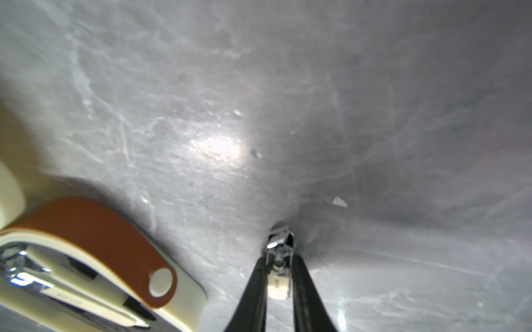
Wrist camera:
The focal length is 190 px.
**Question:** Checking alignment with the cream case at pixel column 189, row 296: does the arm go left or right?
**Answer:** left

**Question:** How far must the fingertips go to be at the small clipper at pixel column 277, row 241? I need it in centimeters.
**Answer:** roughly 2.2 centimeters

